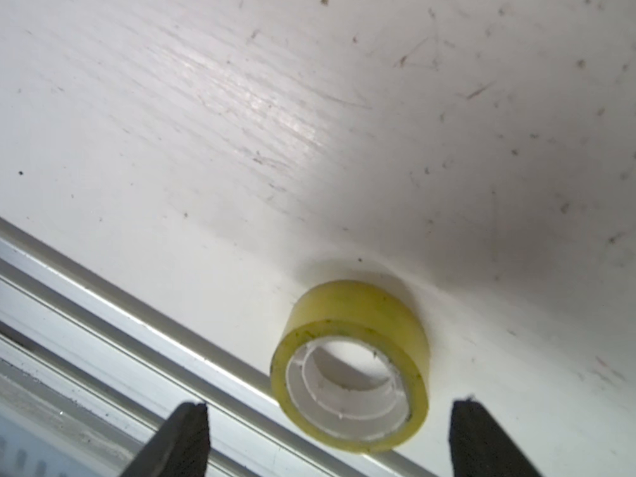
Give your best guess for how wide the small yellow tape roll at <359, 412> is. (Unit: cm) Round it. Probably around 4 centimetres.
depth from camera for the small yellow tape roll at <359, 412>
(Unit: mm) 130 millimetres or so.
